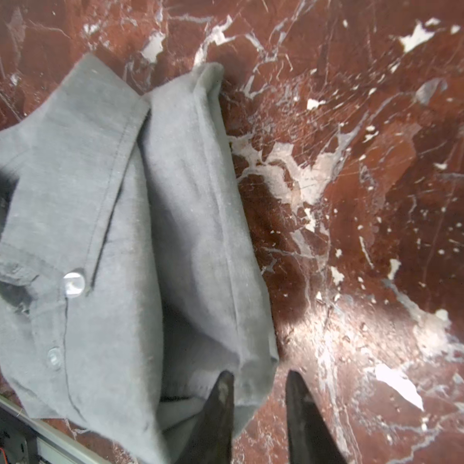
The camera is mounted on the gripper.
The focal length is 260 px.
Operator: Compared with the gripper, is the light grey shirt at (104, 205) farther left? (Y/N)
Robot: Y.
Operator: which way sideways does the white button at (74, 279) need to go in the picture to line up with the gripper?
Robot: Right.
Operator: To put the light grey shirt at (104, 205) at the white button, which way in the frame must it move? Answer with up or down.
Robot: Down.
